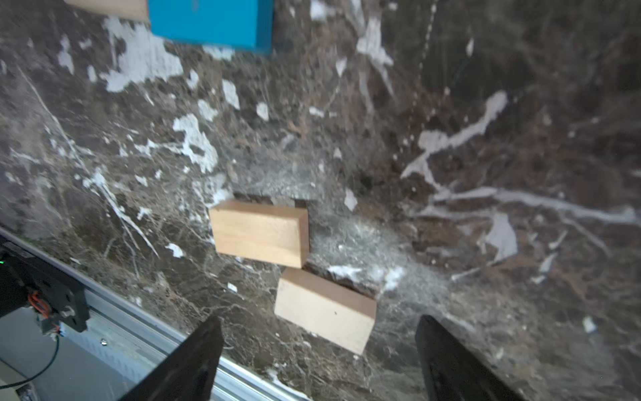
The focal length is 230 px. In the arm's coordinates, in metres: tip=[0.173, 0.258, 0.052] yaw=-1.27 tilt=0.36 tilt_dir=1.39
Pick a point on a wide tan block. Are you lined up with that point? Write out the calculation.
Wide tan block: at (319, 305)
Going straight down, the gripper lands at: (343, 267)
Offset right in the image ~ -0.010 m
Offset up in the image ~ -0.017 m
Image right, in the arm's axes = (cos(yaw), sin(yaw)) = (cos(-1.27), sin(-1.27)) = (0.296, -0.955)
Image up, in the arm's axes = (-sin(yaw), cos(yaw)) = (0.955, 0.296)
Move = offset right * image right + offset up * image up = -0.010 * (0.296, -0.955) + (-0.017) * (0.955, 0.296) = (-0.019, 0.005) m
Goal = tip + move = (0.173, 0.258) + (-0.019, 0.005) = (0.154, 0.263) m
Length of the move = sqrt((-0.019)**2 + 0.005**2) = 0.01965 m
Lined up (within 0.02 m)? 0.01965 < 0.02, so yes
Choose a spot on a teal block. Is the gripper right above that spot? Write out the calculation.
Teal block: at (232, 22)
Going straight down, the gripper lands at: (343, 267)
Offset right in the image ~ -0.050 m
Offset up in the image ~ 0.118 m
Image right, in the arm's axes = (cos(yaw), sin(yaw)) = (cos(-1.27), sin(-1.27)) = (0.296, -0.955)
Image up, in the arm's axes = (-sin(yaw), cos(yaw)) = (0.955, 0.296)
Move = offset right * image right + offset up * image up = -0.050 * (0.296, -0.955) + 0.118 * (0.955, 0.296) = (0.098, 0.083) m
Goal = tip + move = (0.173, 0.258) + (0.098, 0.083) = (0.271, 0.341) m
Length of the move = sqrt(0.098**2 + 0.083**2) = 0.128 m
Lined up (within 0.02 m)? 0.128 >= 0.02, so no
